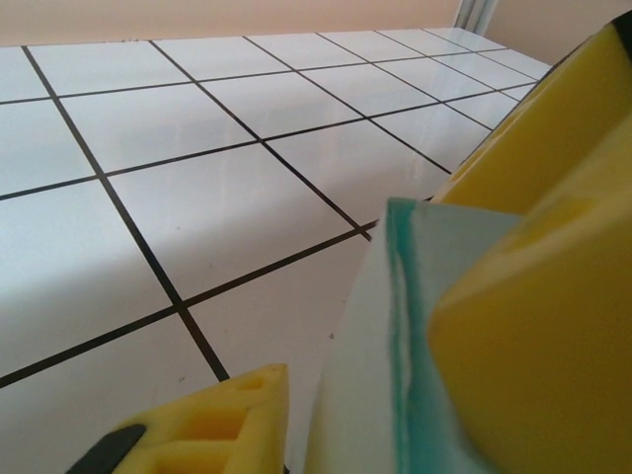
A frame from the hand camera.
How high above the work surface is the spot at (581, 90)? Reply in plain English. The spot at (581, 90) is 11.1 centimeters above the work surface.
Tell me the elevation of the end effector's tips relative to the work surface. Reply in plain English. The fingertips are 4.5 centimeters off the work surface.
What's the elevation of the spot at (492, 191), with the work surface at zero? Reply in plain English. Measured up from the work surface, the spot at (492, 191) is at 9.1 centimeters.
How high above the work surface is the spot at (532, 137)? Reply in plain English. Relative to the work surface, the height of the spot at (532, 137) is 10.2 centimeters.
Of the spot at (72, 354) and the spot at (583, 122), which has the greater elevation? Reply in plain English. Of the spot at (72, 354) and the spot at (583, 122), the spot at (583, 122) is higher.
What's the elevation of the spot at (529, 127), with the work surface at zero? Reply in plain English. Measured up from the work surface, the spot at (529, 127) is at 10.3 centimeters.
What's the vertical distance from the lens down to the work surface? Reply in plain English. The camera is 13.3 centimeters above the work surface.
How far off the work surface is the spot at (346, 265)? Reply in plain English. The spot at (346, 265) is 0.0 centimeters above the work surface.
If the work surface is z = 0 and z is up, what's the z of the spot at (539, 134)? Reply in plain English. Relative to the work surface, the height of the spot at (539, 134) is 10.3 centimeters.
